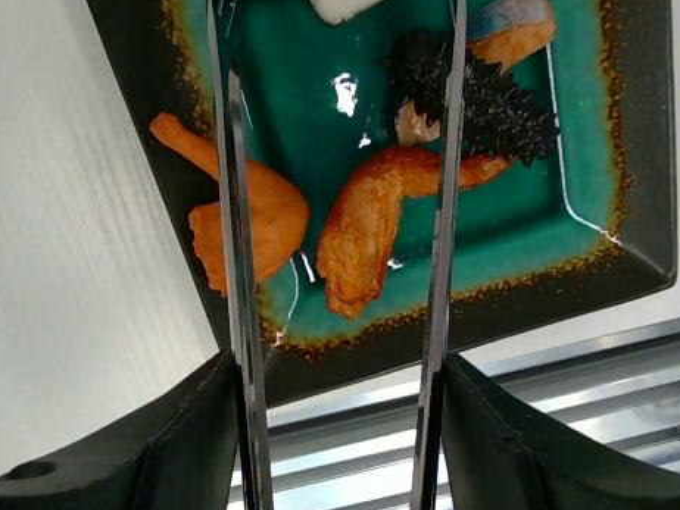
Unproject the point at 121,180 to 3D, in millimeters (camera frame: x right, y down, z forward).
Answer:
(-91, -31, 242)

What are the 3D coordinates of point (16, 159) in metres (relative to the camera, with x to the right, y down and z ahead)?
(-0.131, -0.038, 0.235)

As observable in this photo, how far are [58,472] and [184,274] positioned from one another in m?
0.188

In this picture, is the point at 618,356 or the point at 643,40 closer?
the point at 643,40

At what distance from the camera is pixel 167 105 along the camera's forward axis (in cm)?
21.5

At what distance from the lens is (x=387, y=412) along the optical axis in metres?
0.297

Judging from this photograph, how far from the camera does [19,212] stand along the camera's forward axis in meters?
0.241

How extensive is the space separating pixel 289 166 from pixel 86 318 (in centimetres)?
11.5

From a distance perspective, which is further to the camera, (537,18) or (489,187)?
(489,187)

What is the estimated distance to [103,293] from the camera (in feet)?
0.835

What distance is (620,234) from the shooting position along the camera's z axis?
253mm

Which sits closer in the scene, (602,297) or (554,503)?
(554,503)

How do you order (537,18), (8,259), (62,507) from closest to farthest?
(62,507), (537,18), (8,259)

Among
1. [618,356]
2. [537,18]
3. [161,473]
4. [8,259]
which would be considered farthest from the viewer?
[618,356]

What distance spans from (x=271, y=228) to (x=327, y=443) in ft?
0.435

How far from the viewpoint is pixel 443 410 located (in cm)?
14.2

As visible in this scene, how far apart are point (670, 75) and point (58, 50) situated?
0.789ft

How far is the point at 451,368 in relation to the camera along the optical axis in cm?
13.5

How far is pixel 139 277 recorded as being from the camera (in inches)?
10.01

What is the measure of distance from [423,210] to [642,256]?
0.102 meters

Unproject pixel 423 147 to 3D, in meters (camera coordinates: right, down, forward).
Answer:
(0.033, -0.042, 0.231)

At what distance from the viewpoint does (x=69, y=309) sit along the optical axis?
0.837 ft

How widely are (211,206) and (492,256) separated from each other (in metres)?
0.123
